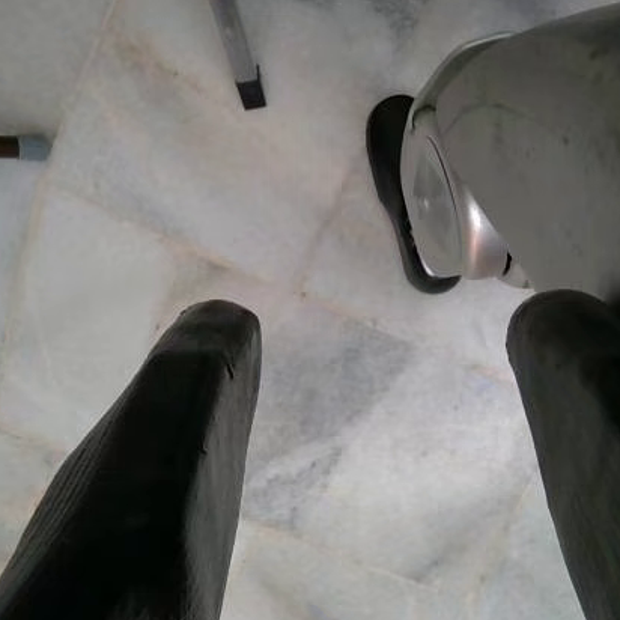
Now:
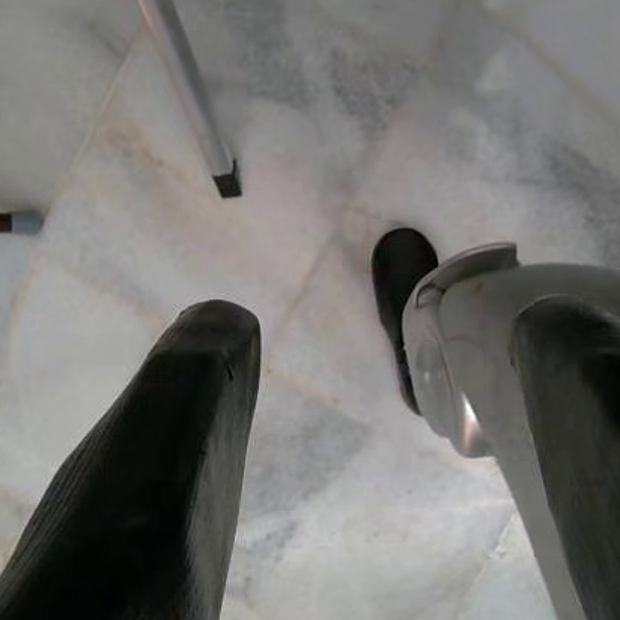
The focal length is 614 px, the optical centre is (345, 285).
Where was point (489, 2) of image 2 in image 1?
out of view
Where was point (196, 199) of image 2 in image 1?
[217, 112]
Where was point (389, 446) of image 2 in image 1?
[432, 362]
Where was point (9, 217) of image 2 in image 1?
[15, 141]
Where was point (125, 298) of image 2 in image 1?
[146, 225]
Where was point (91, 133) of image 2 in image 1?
[96, 45]
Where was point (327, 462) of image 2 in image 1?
[369, 384]
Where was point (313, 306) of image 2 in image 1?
[348, 221]
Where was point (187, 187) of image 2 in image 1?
[206, 100]
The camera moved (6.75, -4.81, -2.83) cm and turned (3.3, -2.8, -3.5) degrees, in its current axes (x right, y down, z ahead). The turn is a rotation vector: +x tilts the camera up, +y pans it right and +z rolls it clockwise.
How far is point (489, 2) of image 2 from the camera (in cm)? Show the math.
In image 1: out of view, so can't triangulate
Depth: about 58.7 cm
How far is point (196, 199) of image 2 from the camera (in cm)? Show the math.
In image 1: (217, 112)
Lens distortion: small
With the camera's turn undone = (217, 112) rotated by (-3.3, 2.8, 3.5) degrees = (259, 145)
Shift in x = 259 - 196 = 63 px
Pixels from centre = 259 - 345 = -86 px
Depth = (focal length * move right - pixels from centre * move ahead) / shift = (614 * 6.75 - (-86) * (-2.83)) / 63 = (4144.5 - 243.38) / 63 = 3901.12 / 63 = 61.9 cm
